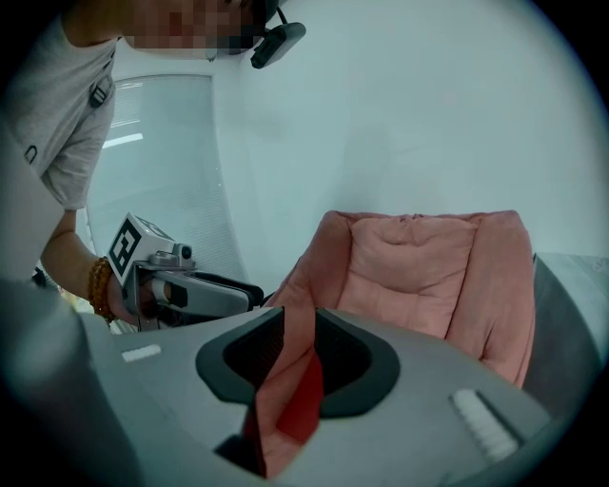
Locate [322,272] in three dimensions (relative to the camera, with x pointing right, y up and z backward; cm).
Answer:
(6.7, -11.4, -47.9)

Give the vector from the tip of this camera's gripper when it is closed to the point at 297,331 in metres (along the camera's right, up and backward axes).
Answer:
(-0.009, -0.231, -0.289)

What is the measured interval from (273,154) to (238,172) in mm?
460

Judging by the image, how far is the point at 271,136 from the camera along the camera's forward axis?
0.85 m

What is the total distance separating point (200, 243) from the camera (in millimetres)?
989

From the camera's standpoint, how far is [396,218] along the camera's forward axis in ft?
1.33

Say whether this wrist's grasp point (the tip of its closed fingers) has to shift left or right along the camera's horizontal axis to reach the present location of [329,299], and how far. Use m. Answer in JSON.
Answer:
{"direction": "right", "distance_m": 0.099}

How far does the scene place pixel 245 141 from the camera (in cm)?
109.9

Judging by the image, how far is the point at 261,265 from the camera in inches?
48.14

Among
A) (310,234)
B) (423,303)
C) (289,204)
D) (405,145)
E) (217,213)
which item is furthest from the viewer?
(217,213)

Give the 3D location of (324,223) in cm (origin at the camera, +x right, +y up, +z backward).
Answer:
(8.4, 6.4, -55.8)

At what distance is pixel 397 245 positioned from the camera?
0.36 m

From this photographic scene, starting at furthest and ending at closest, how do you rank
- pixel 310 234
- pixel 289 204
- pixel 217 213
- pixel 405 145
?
pixel 217 213, pixel 289 204, pixel 310 234, pixel 405 145

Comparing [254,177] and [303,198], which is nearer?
[303,198]

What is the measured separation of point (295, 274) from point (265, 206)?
2.433 feet

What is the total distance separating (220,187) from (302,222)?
798 mm

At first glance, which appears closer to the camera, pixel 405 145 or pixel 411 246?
pixel 411 246

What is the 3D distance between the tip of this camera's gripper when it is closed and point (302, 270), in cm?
38.9

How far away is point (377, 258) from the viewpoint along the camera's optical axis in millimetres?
401

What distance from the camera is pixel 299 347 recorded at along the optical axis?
37.7 cm

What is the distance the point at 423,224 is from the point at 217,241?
128.4 centimetres

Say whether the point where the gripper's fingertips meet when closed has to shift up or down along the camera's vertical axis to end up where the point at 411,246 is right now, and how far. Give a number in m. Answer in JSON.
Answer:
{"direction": "up", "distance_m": 0.033}

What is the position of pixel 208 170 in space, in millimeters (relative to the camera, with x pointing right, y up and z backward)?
(-767, 562, -982)

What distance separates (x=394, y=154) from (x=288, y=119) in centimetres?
64.7

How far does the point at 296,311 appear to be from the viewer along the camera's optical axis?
16.78 inches

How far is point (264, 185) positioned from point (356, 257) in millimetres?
879

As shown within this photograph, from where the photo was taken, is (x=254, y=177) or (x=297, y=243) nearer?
(x=297, y=243)
